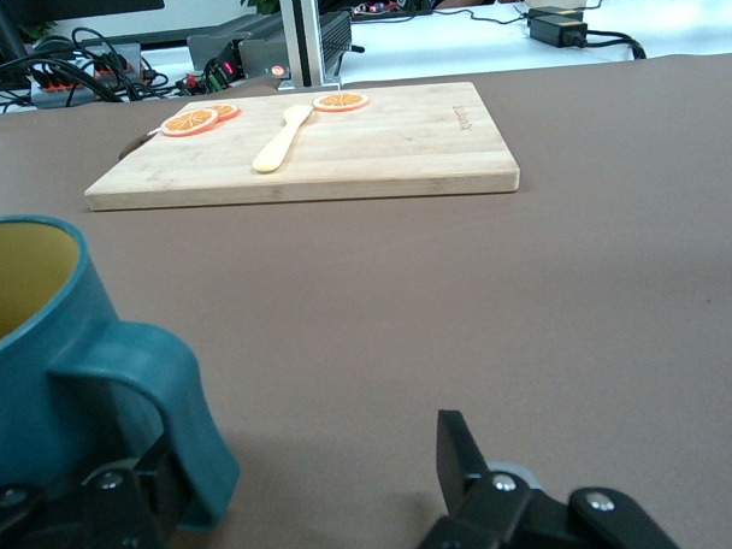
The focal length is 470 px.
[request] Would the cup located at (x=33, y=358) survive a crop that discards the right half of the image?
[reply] yes
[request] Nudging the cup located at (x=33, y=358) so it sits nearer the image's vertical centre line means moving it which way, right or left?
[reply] right
